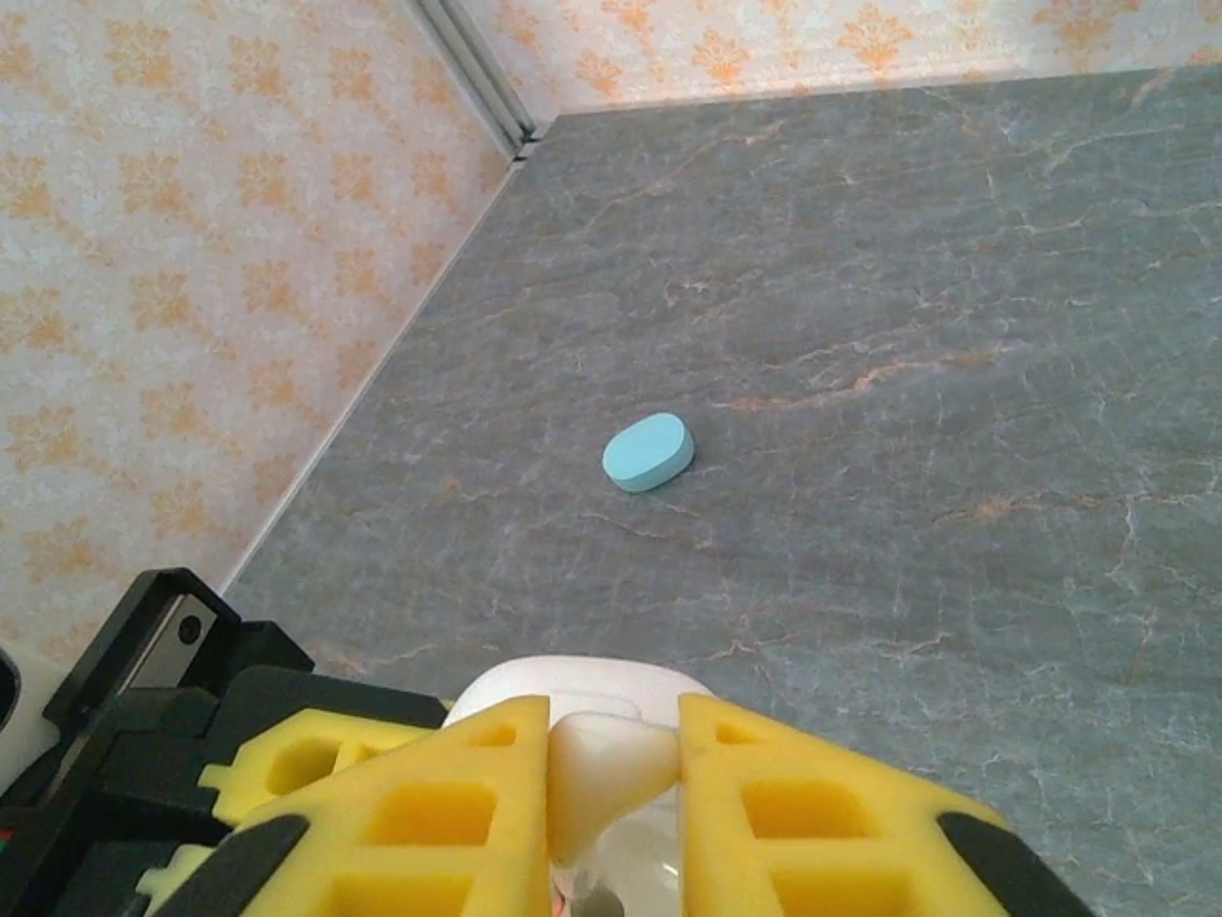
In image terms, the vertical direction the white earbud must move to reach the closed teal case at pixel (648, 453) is up.
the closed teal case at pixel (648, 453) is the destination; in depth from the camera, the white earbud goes farther
